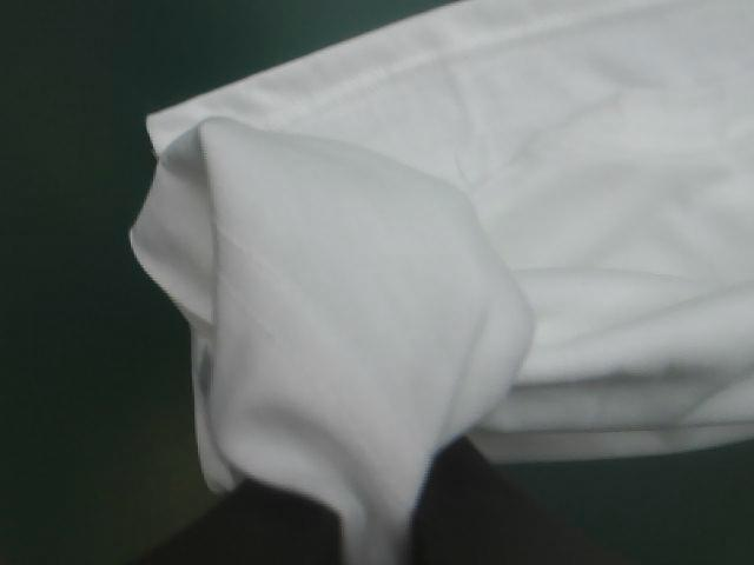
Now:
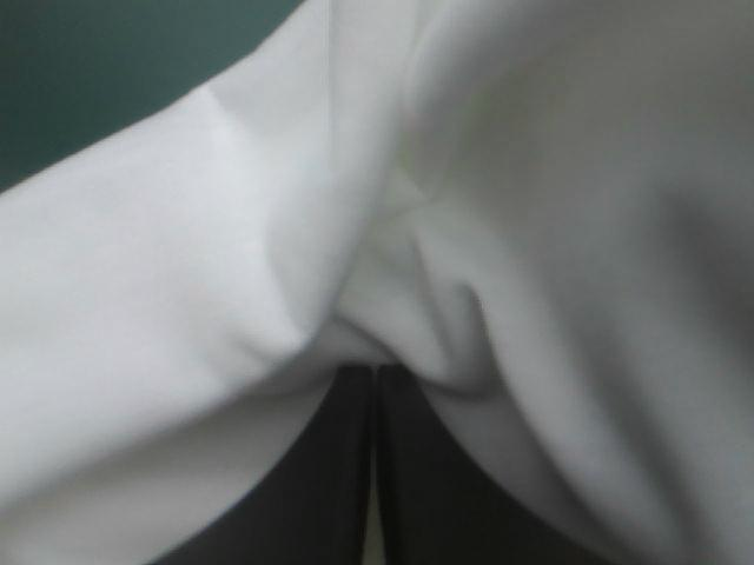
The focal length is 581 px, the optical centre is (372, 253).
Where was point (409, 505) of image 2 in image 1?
on the gripper
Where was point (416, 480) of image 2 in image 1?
on the gripper
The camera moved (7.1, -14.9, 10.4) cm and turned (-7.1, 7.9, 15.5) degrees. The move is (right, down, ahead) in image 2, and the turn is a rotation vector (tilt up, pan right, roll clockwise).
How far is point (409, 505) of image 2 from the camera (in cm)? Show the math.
Match in image 1: it moves with the camera, so can't triangulate
Depth by eye ≈ 7.0 cm
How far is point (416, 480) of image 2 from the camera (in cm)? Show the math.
Match in image 1: it moves with the camera, so can't triangulate
Depth by eye ≈ 7.6 cm
